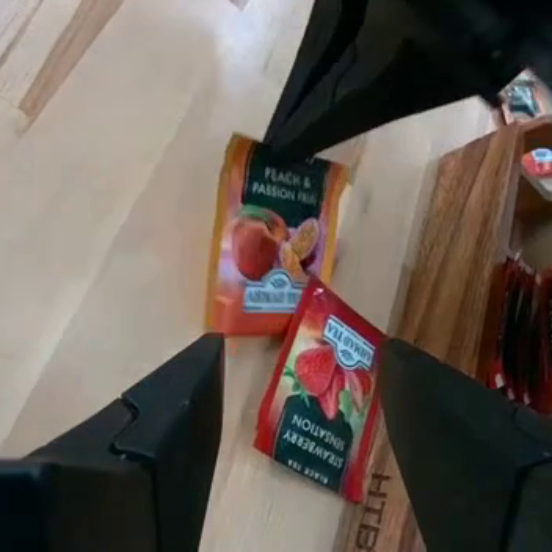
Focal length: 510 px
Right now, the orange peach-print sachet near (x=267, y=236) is 11 centimetres from the gripper tips.
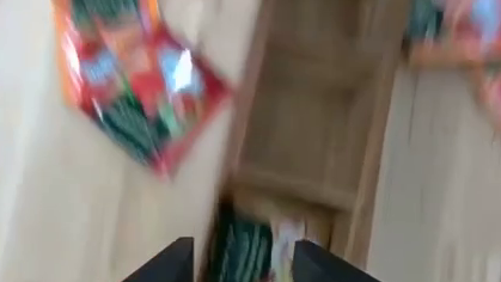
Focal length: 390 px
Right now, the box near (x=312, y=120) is 16 centimetres from the gripper tips.
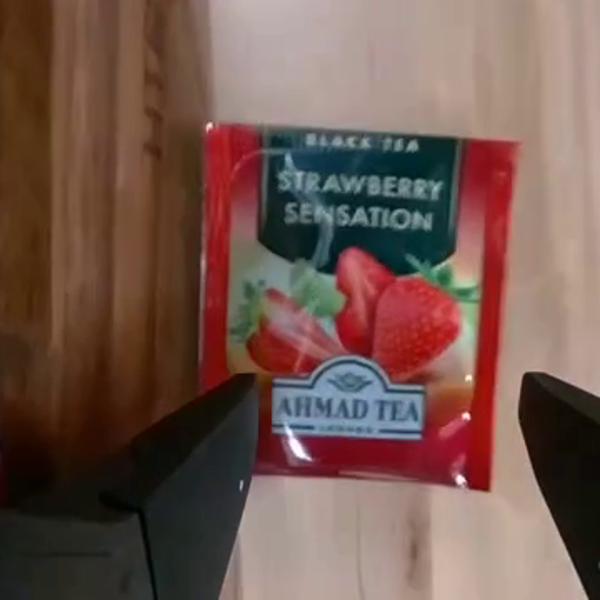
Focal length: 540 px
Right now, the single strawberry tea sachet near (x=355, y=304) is 2 centimetres from the gripper tips.
